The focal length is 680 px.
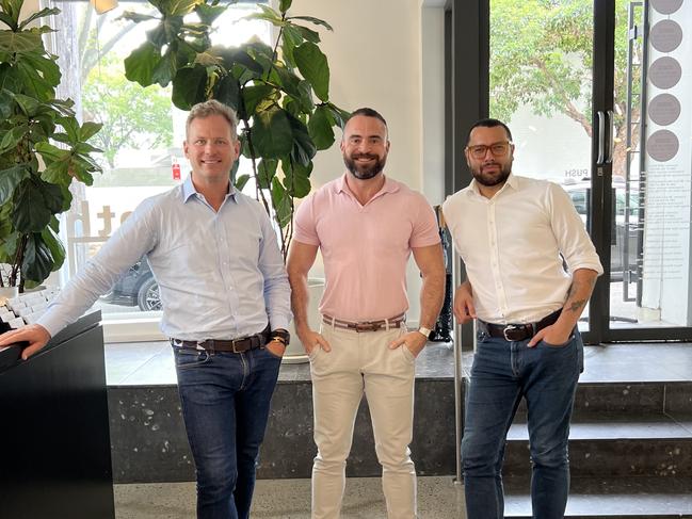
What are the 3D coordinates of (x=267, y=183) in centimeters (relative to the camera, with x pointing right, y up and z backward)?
(-40, 39, -350)

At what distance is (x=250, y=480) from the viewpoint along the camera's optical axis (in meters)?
2.24

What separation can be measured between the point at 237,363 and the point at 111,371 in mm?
1861

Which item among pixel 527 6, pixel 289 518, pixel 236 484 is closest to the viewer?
pixel 236 484

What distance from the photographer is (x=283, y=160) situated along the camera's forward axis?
3.38m

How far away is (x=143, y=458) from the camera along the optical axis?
128 inches

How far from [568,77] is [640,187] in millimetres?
799

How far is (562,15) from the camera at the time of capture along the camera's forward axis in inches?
159

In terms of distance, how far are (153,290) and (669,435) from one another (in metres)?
3.33

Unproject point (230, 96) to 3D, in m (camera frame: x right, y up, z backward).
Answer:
(-0.51, 0.72, -2.99)

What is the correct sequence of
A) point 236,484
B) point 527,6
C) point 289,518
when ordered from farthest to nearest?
1. point 527,6
2. point 289,518
3. point 236,484

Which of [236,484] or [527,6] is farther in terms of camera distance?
[527,6]

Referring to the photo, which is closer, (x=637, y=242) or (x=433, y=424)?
(x=433, y=424)

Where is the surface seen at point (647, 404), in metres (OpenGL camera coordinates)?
(1.49, -0.71, -3.36)

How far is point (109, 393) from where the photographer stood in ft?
10.7

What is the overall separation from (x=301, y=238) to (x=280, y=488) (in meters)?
1.42

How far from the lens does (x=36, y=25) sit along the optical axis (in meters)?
4.37

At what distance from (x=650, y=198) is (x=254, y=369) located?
3051 mm

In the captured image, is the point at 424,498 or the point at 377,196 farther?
the point at 424,498

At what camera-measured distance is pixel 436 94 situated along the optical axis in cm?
434

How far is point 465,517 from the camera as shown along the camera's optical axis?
2822mm

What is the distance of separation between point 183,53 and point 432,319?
1.60m

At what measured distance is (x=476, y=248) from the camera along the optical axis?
228 cm
